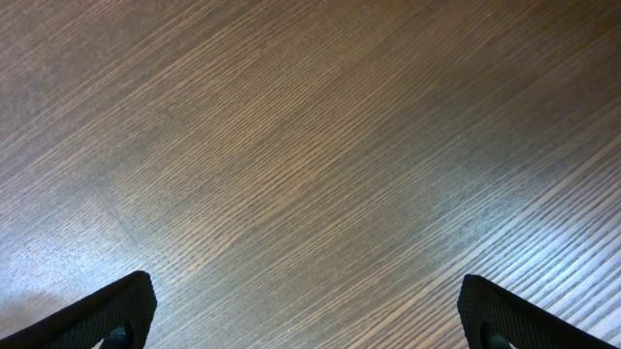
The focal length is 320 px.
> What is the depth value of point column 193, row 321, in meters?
Depth: 0.245 m.
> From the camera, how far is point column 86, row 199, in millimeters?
245 mm.
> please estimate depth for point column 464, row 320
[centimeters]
I'd say 9.2 cm.
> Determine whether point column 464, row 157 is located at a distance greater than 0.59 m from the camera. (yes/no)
no
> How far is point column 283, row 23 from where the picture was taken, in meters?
0.248 m from the camera.
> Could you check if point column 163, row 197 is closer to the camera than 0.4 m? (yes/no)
yes
